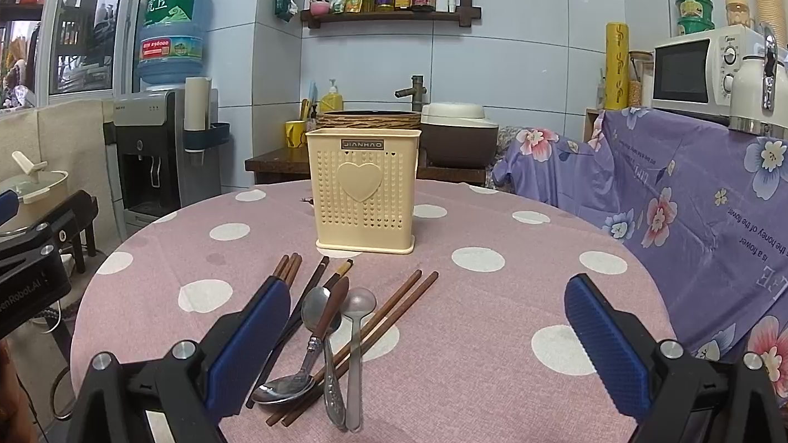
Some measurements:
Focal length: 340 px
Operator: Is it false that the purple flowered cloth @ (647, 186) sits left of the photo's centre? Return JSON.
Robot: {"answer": "yes"}
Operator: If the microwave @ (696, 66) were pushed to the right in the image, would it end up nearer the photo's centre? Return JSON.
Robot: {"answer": "no"}
